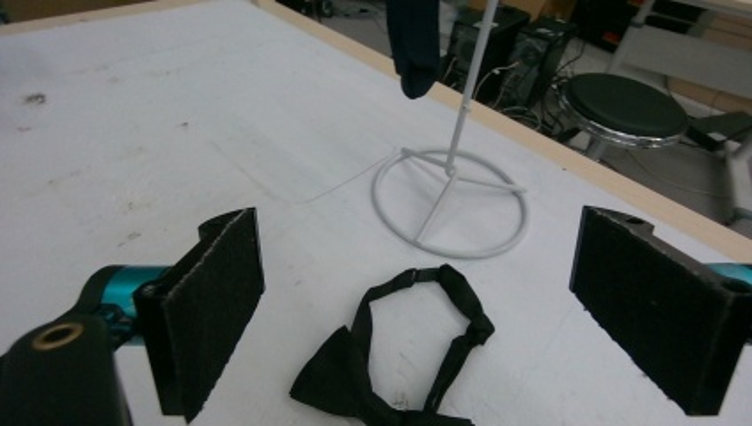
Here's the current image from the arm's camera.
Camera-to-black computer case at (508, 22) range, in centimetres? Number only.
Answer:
156.1
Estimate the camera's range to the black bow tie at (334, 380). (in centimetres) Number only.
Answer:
21.0
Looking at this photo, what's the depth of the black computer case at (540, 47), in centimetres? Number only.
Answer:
154.5
